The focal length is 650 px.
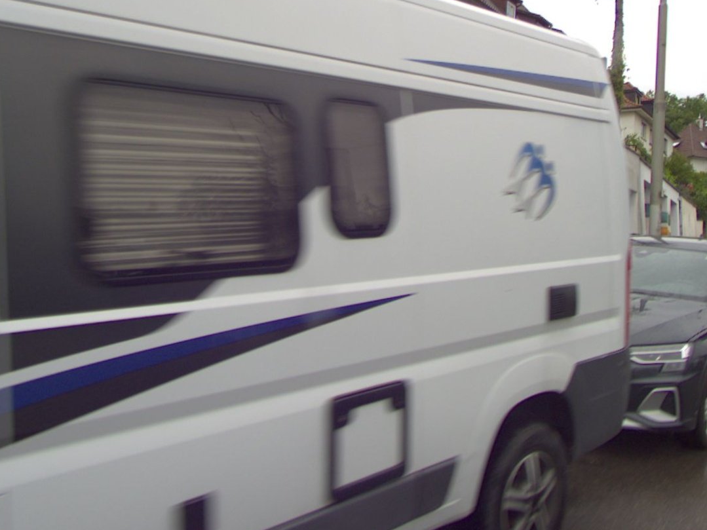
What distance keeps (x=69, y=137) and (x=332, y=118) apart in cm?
101

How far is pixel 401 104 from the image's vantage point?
241 centimetres

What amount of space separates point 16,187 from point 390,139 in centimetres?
127

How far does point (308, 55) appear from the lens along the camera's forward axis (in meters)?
1.93

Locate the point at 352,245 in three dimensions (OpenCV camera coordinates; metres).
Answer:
(0.00, -0.06, 2.05)

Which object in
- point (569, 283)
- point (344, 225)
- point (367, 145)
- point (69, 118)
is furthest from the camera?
point (569, 283)

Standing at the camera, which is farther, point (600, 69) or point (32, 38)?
point (600, 69)

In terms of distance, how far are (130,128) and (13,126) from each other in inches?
13.7

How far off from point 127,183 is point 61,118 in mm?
260

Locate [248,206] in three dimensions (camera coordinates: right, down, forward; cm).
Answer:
(-34, -18, 206)

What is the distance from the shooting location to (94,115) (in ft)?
6.03

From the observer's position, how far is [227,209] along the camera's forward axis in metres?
2.00

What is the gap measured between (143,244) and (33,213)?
0.36 meters

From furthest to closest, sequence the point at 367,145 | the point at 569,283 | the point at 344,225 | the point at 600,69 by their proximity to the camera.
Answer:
the point at 600,69 → the point at 569,283 → the point at 367,145 → the point at 344,225

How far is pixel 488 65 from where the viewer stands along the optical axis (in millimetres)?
2702

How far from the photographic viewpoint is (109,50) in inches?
64.2

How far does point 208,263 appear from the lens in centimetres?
191

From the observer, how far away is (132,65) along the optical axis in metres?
1.65

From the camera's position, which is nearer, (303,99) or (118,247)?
(118,247)

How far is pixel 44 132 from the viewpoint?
152 cm

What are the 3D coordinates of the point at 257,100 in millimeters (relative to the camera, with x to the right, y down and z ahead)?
(-283, -465, 1883)

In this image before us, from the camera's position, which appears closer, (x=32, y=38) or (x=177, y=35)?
(x=32, y=38)

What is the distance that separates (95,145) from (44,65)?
235mm
